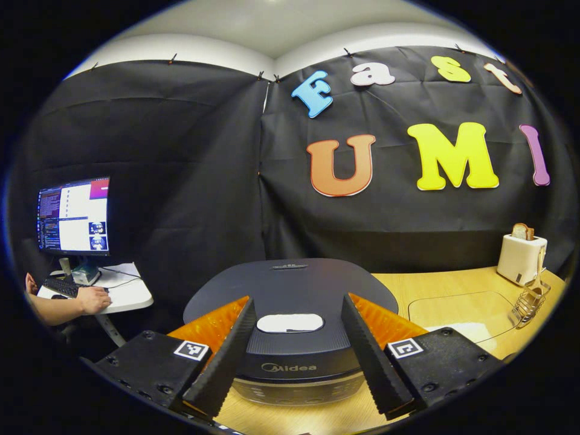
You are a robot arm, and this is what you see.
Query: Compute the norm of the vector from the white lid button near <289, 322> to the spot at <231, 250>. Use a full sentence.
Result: The real-world distance between the white lid button near <289, 322> and the spot at <231, 250> is approximately 31.2 inches.
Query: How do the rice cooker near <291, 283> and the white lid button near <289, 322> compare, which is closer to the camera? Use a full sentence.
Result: In the depth comparison of the rice cooker near <291, 283> and the white lid button near <289, 322>, the closer one is the white lid button.
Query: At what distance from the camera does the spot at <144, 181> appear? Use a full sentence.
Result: The camera is separated from the spot at <144, 181> by 24.6 inches.
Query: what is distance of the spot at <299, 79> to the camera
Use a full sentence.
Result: Along the camera's viewing axis, the spot at <299, 79> is 33.8 inches out.
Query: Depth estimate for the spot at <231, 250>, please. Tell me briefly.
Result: The spot at <231, 250> is at a depth of 34.2 inches.
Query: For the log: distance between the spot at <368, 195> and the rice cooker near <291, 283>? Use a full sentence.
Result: Taking depth into account, the spot at <368, 195> and the rice cooker near <291, 283> are 22.6 inches apart.
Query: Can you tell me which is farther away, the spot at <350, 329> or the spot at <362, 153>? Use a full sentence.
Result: Of the spot at <350, 329> and the spot at <362, 153>, the one with the larger depth is the spot at <362, 153>.
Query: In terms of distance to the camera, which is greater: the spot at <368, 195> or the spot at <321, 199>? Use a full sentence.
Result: Between the spot at <368, 195> and the spot at <321, 199>, the greater distance from the camera belongs to the spot at <321, 199>.
